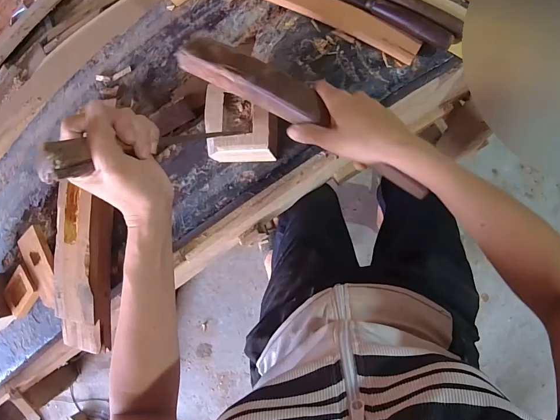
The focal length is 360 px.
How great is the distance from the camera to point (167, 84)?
541 millimetres

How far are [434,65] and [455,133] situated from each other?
1.572 ft

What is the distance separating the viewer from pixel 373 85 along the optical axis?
0.473 m

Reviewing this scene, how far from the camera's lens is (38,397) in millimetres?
974

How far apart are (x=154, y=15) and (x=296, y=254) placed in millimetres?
500

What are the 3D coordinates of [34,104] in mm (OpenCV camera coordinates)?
(-717, -335, 838)

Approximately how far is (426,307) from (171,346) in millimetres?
290

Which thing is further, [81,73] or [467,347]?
[81,73]

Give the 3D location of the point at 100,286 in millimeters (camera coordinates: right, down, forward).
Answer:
(-270, 110, 477)

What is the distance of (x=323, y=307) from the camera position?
0.401 m

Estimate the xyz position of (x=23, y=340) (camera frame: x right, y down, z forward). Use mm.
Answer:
(-522, 253, 548)

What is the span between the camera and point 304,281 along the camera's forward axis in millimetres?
529

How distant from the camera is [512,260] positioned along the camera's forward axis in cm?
26.5

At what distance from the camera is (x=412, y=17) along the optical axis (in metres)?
0.435

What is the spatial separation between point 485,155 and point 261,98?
3.152 ft

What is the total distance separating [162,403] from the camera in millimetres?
308

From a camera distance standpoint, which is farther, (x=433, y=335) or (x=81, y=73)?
(x=81, y=73)

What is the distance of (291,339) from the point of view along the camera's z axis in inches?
15.62

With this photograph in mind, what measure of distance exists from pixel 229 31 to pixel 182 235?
0.340m

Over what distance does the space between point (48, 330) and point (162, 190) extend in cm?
47.2
